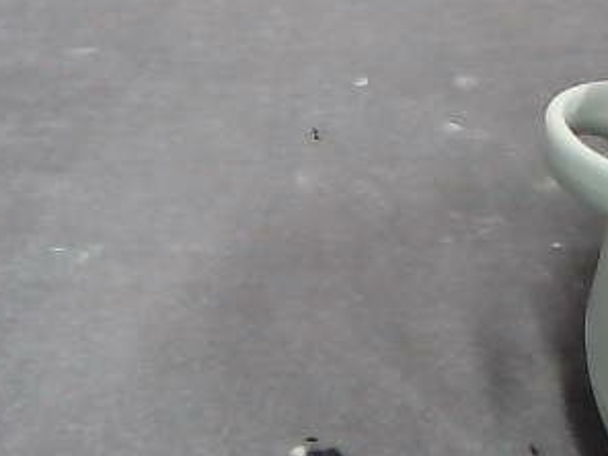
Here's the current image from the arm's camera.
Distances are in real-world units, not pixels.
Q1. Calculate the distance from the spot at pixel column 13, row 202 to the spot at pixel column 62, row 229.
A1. roughly 3.8 centimeters

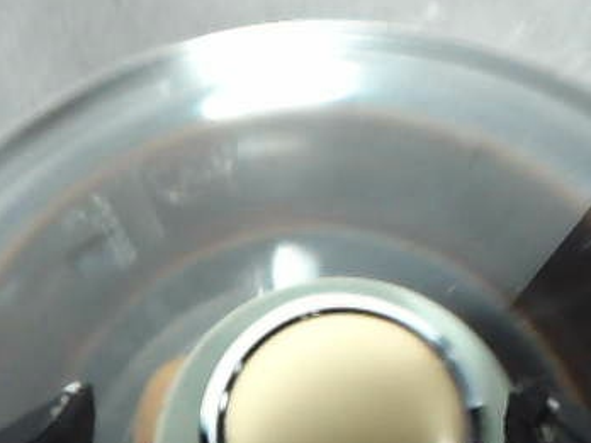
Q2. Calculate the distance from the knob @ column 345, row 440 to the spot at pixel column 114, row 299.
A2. roughly 12.9 centimeters

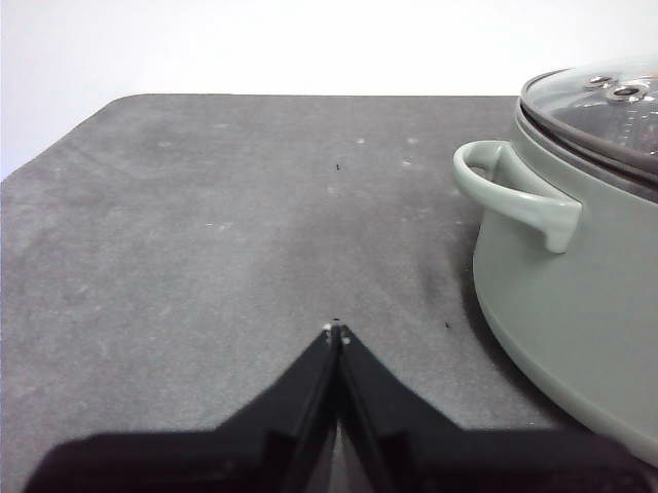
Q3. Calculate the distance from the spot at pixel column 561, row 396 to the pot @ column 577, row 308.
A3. roughly 5.0 centimeters

